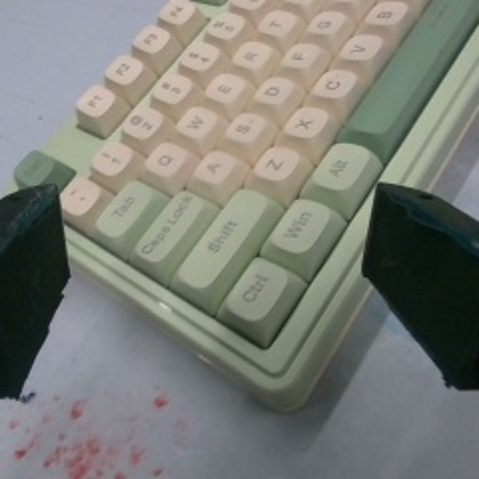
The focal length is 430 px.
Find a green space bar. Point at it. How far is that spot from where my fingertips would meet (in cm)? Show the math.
Where the fingertips would meet: pixel (213, 221), depth ≈ 10.8 cm
Green space bar: pixel (378, 126), depth ≈ 13.6 cm
Ahead = object depth - fingertip depth = 13.6 - 10.8 = 2.8 cm
Right of the fingertips ≈ 5.4 cm
Down from the fingertips ≈ -3.1 cm
Total distance = √(ahead² + right² + down²) = √(2.8² + 5.4² + (-3.1)²) = 6.8 cm
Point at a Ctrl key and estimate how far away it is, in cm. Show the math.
Location: (262, 298)
Edge pixels: (241, 332), (282, 268)
Apparent span = √((282 - 241)² + (332 - 268)²) = 76 px
Actual span ≈ 2.1 cm
Depth = focal length · actual span / apparent span = 430 · 2.1 / 76 = 11.9 cm
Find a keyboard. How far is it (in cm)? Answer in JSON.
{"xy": [272, 104], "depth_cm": 15.4}
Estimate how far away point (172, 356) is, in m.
0.152
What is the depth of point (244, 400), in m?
0.137
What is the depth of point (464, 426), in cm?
11.4
